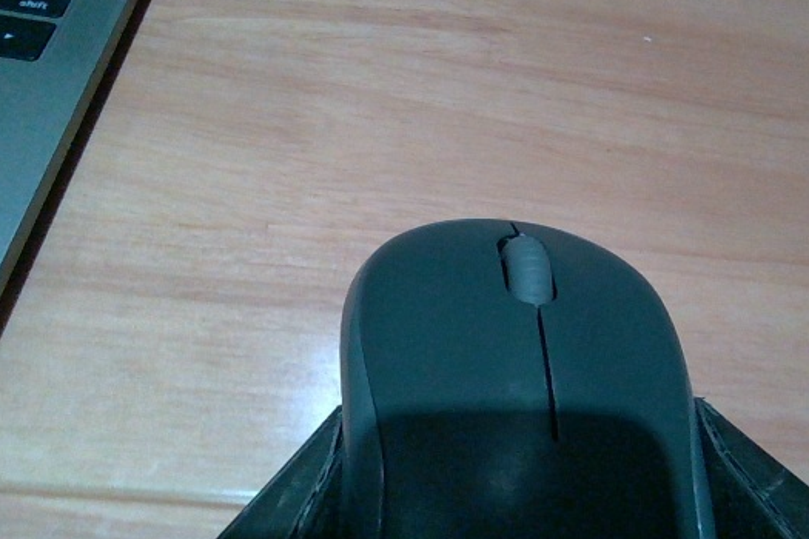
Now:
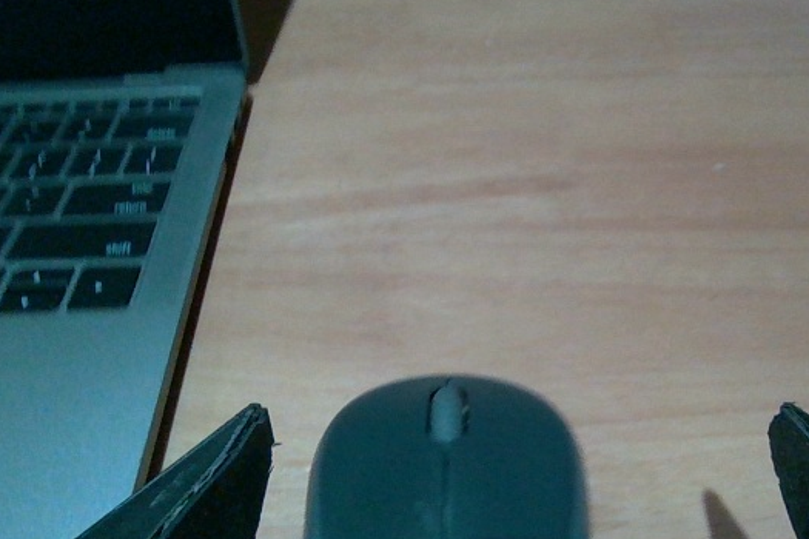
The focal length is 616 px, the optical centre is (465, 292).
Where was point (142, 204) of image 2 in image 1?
out of view
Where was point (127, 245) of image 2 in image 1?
[43, 5]
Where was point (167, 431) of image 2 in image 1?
[64, 182]
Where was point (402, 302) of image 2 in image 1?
[315, 106]
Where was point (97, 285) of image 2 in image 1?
[7, 35]
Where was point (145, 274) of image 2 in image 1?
[59, 33]
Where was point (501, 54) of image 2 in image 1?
out of view
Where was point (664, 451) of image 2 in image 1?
hidden
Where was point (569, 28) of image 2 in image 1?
out of view
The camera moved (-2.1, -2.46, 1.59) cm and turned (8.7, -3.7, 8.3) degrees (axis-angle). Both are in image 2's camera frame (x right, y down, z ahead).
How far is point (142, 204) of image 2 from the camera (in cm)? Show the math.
Same point in image 1: out of view, so can't triangulate
Depth ≈ 19.0 cm
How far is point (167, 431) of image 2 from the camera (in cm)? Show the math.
Same point in image 1: (64, 182)
Lens distortion: small
Without the rotation = (64, 182) rotated by (-8.7, 3.7, -8.3) degrees = (117, 332)
Parallax in y = 332 - 431 = -99 px
Pixels from centre = 332 - 292 = 40 px
Depth = (focal length * move down - pixels from centre * move ahead) / parallax = (616 * (-2.46) - 40 * 1.59) / (-99) = (-1515.36 - 63.6) / (-99) = -1578.96 / (-99) = 15.9 cm
